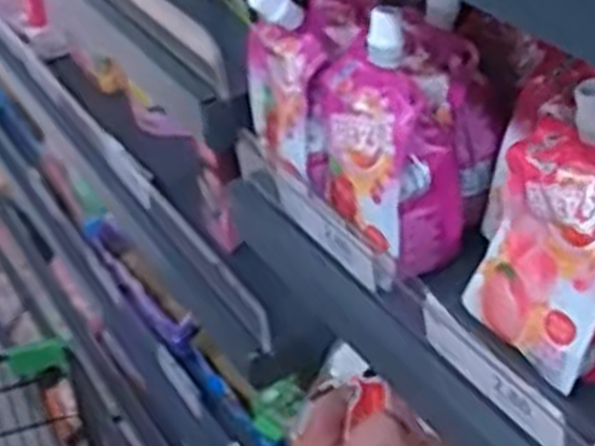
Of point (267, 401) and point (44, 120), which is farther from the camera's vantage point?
point (44, 120)

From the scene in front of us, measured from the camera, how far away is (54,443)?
61.37 inches

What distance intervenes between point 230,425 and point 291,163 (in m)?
0.53

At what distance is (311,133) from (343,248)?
0.07 meters

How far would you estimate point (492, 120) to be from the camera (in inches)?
22.12

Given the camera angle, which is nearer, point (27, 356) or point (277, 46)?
point (277, 46)

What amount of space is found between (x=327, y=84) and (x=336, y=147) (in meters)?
0.04

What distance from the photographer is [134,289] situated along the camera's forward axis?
49.43 inches

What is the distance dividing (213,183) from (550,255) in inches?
17.81

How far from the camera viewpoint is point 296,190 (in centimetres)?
59.8

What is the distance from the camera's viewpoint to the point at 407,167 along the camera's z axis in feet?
1.70

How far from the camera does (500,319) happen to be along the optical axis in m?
0.50

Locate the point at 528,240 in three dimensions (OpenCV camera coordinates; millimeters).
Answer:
(113, 8, 486)

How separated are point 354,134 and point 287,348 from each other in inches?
11.89

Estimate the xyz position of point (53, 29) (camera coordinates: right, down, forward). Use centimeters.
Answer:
(-29.2, -23.2, 121.1)

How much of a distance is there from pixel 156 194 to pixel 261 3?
41.1 cm

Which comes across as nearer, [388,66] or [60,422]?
[388,66]

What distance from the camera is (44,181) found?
4.921 feet

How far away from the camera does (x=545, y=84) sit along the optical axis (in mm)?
519

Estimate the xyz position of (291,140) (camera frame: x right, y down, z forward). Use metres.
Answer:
(-0.003, -0.049, 0.593)

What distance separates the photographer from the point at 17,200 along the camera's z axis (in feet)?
6.10

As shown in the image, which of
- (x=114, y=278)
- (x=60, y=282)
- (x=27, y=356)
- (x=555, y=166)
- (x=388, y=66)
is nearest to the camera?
(x=555, y=166)

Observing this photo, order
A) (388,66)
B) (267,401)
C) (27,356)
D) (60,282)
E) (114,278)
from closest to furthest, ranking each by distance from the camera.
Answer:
(388,66) → (267,401) → (114,278) → (27,356) → (60,282)
